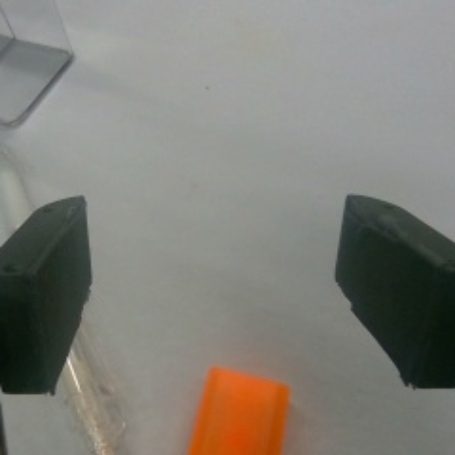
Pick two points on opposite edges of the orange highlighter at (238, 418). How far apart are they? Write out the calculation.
Physical size ≈ 2.3 cm
Edge pixels: (199, 409), (282, 429)
Size in pixels = √((282 − 199)² + (429 − 409)²) = 85 px
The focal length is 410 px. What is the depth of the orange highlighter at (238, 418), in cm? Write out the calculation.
Depth = focal length × physical size ÷ size in pixels = 410 × 2.3 ÷ 85 = 11.1 cm
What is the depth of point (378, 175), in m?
0.169
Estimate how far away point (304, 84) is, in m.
0.199
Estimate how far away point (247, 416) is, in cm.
11.3
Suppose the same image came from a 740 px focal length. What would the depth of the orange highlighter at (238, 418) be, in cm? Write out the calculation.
Depth = focal length × physical size ÷ size in pixels = 740 × 2.3 ÷ 85 = 20.0 cm
